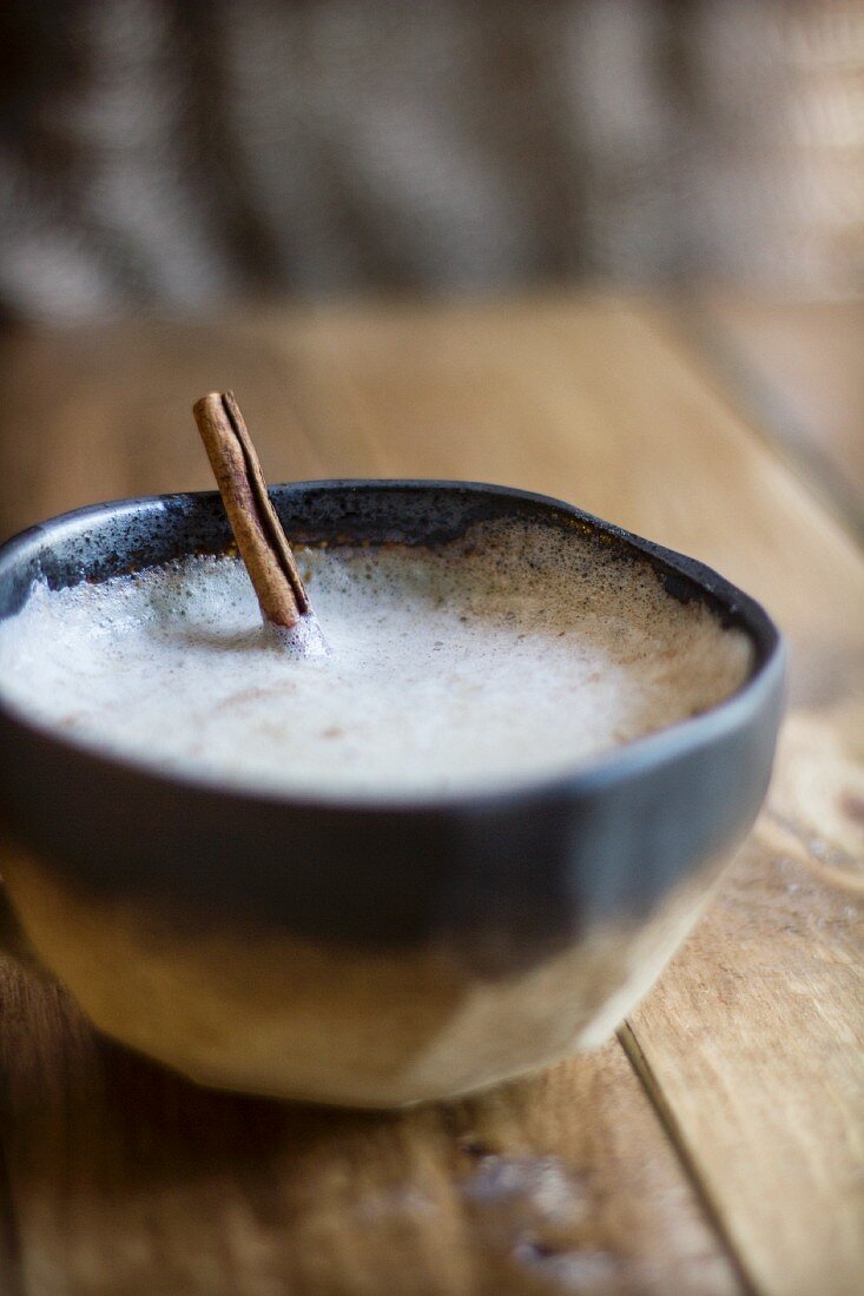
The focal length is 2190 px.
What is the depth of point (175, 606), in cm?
37.8
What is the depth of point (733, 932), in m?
0.387
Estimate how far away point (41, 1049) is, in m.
0.348
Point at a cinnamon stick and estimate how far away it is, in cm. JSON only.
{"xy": [252, 510], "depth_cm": 37.2}
